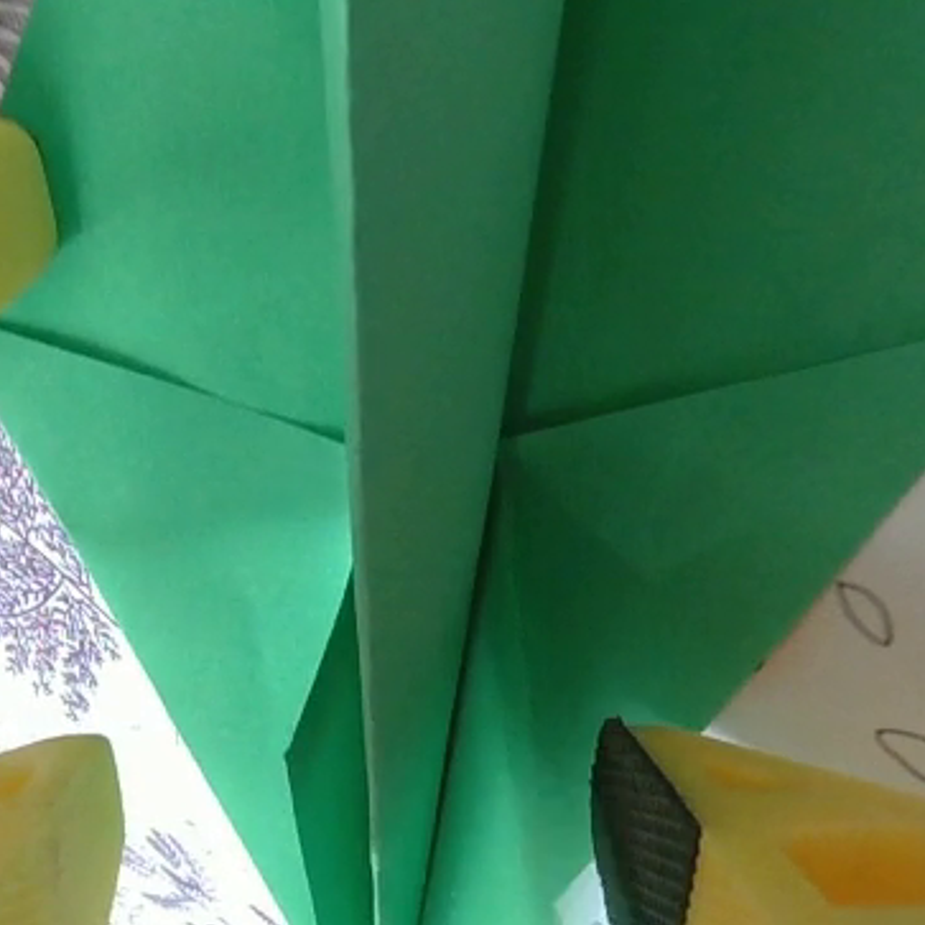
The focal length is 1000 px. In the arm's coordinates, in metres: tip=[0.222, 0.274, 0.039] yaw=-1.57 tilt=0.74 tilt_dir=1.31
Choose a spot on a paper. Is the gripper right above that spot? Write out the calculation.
Paper: at (549, 294)
Spot straight below the gripper: (499, 672)
Offset right in the picture ≈ 0.004 m
Offset up in the picture ≈ 0.043 m
Picture right, in the arm's axes = (cos(yaw), sin(yaw)) = (cos(-1.57), sin(-1.57)) = (0.001, -1.000)
Picture up, in the arm's axes = (-sin(yaw), cos(yaw)) = (1.000, 0.001)
Move = offset right × picture right + offset up × picture up = 0.004 × (0.001, -1.000) + 0.043 × (1.000, 0.001) = (0.043, -0.004) m
Target = tip + move = (0.222, 0.274) + (0.043, -0.004) = (0.265, 0.270) m
Length of the move = √(0.043² + (-0.004)²) = 0.043 m
Lined up (within 0.02 m)? 0.043 ≥ 0.02, so no
